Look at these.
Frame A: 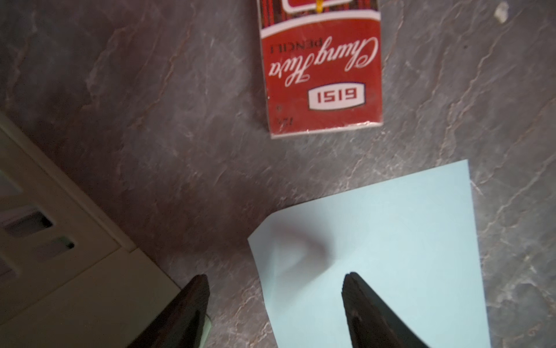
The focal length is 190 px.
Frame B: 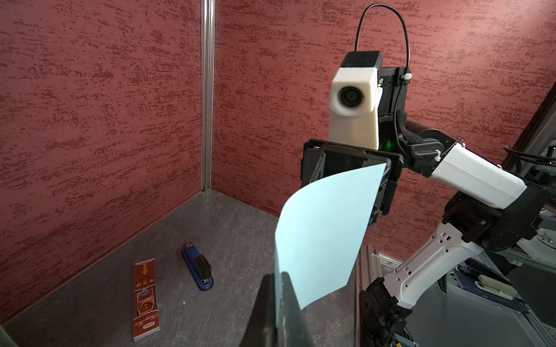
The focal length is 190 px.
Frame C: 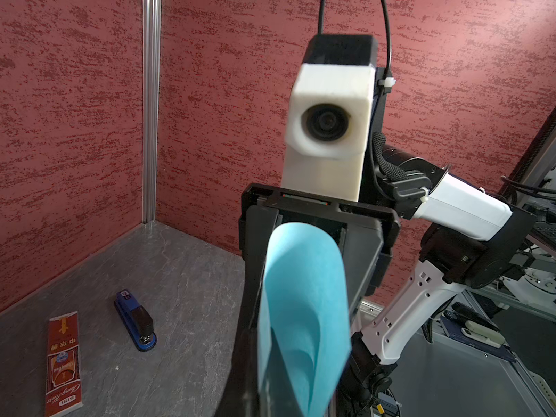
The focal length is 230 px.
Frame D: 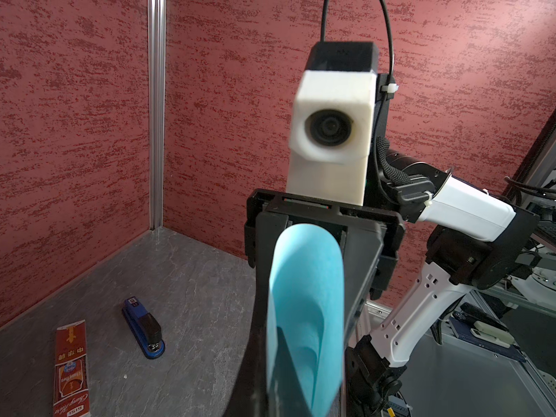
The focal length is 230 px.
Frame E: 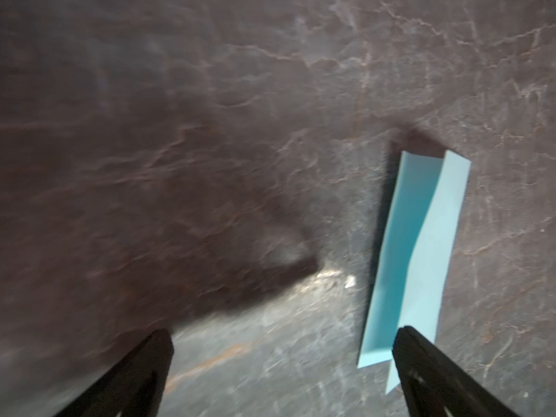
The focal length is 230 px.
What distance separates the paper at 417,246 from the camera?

13.8 cm.

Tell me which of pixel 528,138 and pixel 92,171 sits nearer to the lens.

Pixel 92,171.

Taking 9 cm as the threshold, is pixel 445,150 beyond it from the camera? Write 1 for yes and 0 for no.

1

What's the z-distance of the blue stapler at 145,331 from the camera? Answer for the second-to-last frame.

48.9 cm.

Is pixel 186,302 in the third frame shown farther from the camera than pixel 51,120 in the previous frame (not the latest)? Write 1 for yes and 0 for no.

1

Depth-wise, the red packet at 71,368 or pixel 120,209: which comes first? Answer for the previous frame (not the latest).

The red packet at 71,368.

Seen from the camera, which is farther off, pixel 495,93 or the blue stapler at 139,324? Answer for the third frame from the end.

Pixel 495,93.

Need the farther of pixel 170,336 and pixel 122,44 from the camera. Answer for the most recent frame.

Pixel 170,336.

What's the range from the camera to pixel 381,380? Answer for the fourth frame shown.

45.9 cm.

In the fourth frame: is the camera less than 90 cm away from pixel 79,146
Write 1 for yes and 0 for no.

1

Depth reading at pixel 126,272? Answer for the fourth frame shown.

66.3 cm.

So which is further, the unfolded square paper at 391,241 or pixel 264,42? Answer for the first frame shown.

The unfolded square paper at 391,241.

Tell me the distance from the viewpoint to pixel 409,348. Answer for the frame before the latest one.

44.1 cm.

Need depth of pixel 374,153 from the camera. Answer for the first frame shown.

9.8 cm.

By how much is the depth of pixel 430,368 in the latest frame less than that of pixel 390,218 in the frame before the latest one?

8.5 cm.

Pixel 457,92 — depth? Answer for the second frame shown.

55.0 cm.

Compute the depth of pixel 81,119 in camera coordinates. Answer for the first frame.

10.5 cm.

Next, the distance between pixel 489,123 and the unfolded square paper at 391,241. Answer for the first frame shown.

7.0 cm.

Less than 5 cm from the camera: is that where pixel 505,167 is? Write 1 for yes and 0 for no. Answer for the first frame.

0

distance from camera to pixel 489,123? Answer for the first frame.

9.2 cm.

